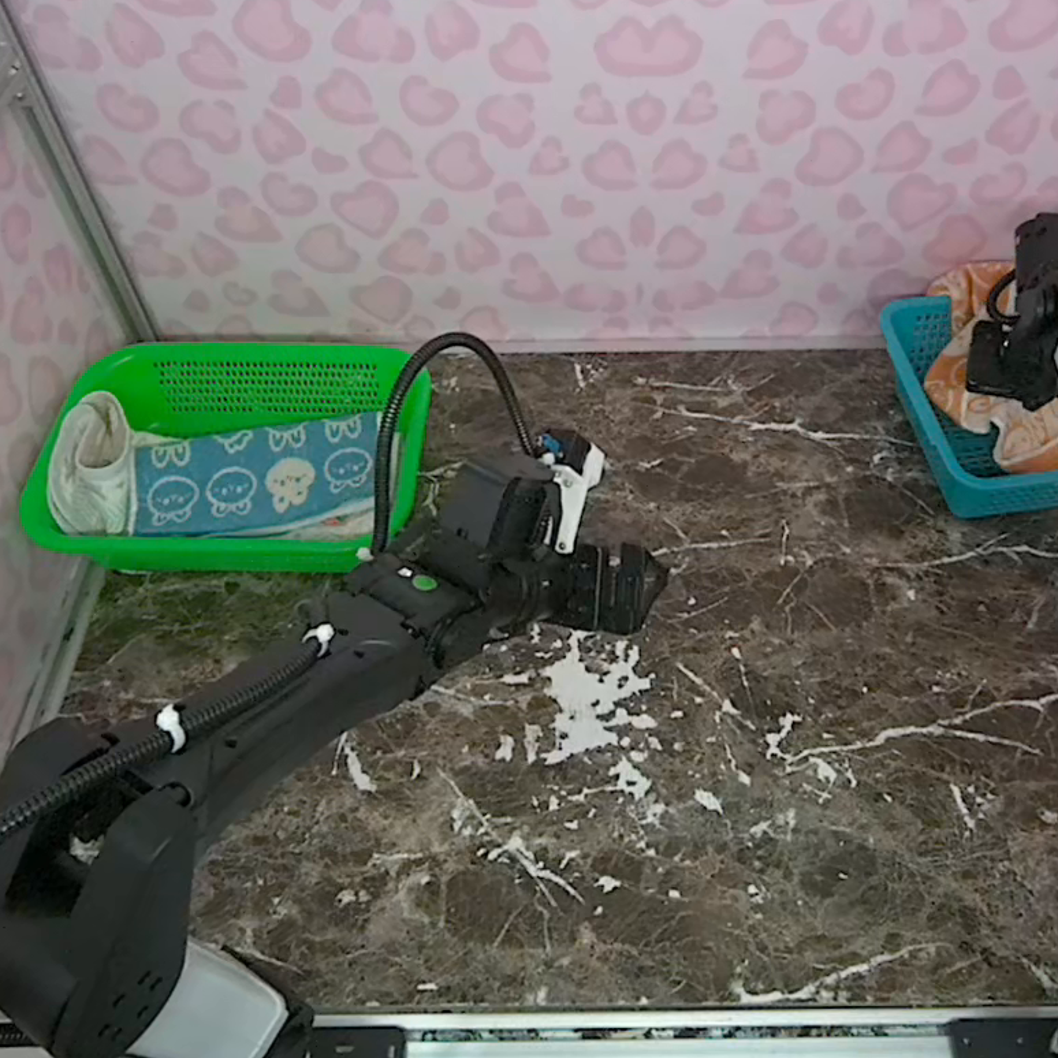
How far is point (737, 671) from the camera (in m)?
0.963
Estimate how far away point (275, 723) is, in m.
0.509
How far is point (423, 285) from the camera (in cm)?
119.8
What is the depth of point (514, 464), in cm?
68.9
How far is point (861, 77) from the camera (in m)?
1.004
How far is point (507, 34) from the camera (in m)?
0.975
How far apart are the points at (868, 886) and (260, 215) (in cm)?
89.5
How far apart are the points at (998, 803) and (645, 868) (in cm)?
31.1
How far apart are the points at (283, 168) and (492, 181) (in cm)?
21.9
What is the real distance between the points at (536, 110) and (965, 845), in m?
0.788
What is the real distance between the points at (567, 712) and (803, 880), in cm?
24.5
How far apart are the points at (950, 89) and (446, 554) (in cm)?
71.1
